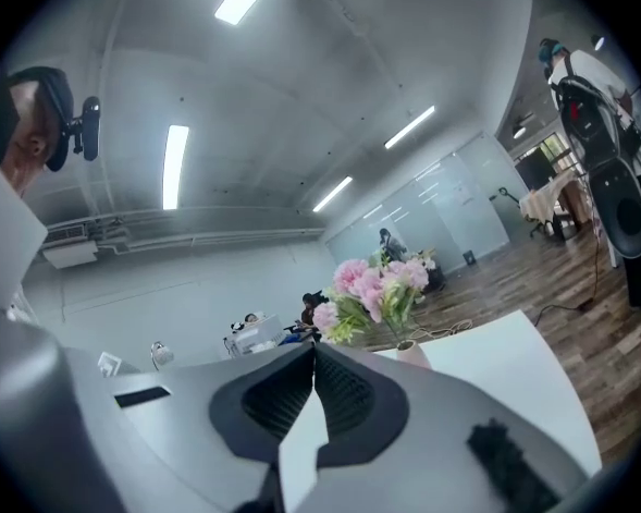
(1) Compute the depth of point column 220, row 280 in camera coordinates. Give it in metres. Number only.
Solution: 3.09
(2) Can you tell me which is farther away, point column 451, row 329 or point column 184, row 223?
Solution: point column 184, row 223
(3) Let me know the depth of point column 435, row 297. Give it in metres. Number only.
Solution: 2.53
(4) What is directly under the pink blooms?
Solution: It's a small, pale pinkish vase standing on the white table.
(5) If you measured from the camera, how much farther would point column 198, row 309 be than the vase @ column 410, row 356, in metres? Number only.
Solution: 2.36
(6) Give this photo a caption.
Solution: A gripper camera looks across a white table toward a vase of flowers in a busy workspace.
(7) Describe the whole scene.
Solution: A fisheye view past dark gripper jaws shows pink flowers with green leaves in a small vase on a white table. Behind them is a large room with a wood-look floor, frosted glass panels and bright ceiling lights. Several people are around, including one at the left wearing a cap and one at the upper right with a black device on their back.
